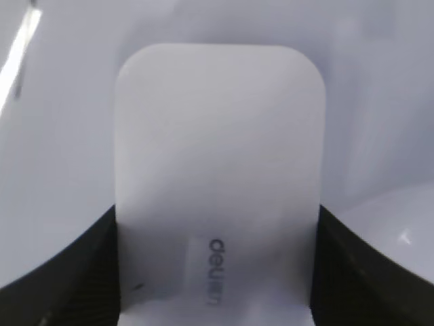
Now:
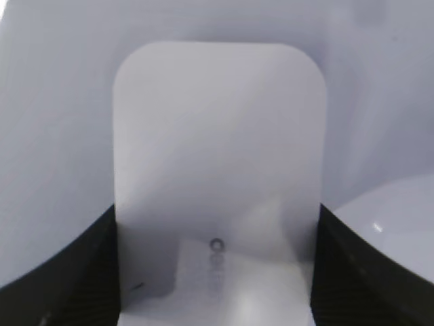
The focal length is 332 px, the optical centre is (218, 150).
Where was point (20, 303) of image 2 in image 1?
on the gripper
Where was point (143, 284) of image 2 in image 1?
moved
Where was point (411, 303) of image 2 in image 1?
on the gripper
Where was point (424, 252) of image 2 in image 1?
out of view
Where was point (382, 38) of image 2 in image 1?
[425, 109]
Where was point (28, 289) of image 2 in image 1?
on the gripper
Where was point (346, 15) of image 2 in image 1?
[389, 90]
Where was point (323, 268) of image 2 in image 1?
on the gripper
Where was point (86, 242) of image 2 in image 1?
on the gripper
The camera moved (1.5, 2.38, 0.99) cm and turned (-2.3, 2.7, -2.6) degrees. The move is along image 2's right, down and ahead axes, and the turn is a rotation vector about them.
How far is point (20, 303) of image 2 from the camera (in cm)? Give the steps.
Match in image 1: it moves with the camera, so can't triangulate
Estimated depth ≈ 6.3 cm
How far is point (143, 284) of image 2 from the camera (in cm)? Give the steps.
Match in image 1: it moved, so can't triangulate
Estimated depth ≈ 10.9 cm
